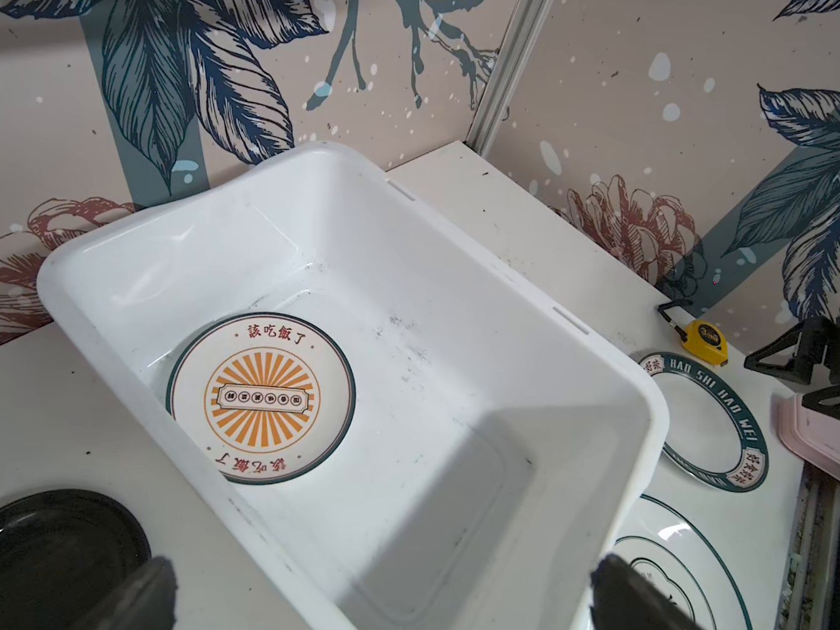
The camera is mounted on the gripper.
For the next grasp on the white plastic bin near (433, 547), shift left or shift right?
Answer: right
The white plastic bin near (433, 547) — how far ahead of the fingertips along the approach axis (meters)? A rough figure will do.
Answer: 0.20 m
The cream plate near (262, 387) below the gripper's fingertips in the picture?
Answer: no
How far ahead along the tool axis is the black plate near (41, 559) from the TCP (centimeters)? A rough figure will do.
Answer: 15 cm
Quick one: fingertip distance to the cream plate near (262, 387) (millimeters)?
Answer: 354 mm
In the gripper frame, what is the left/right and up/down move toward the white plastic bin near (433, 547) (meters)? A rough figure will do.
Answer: right by 0.05 m, down by 0.25 m
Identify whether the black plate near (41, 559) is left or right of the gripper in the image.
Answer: left
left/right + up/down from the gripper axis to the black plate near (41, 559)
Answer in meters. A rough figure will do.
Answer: left by 0.25 m, down by 0.20 m
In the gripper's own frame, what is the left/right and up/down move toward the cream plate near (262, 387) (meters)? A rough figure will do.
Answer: left by 0.12 m, down by 0.15 m
